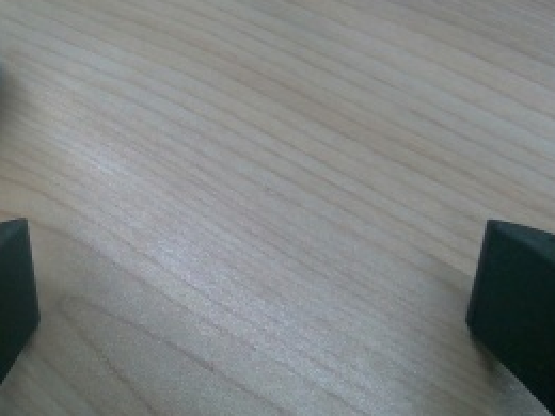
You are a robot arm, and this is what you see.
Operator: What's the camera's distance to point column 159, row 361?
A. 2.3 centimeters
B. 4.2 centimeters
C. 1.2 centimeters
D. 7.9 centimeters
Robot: D
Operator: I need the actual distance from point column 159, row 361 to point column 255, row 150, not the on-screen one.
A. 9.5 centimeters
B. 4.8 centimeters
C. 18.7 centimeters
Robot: B
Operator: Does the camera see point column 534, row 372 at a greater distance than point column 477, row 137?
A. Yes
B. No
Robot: B
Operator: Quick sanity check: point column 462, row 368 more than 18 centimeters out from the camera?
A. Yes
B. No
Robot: B
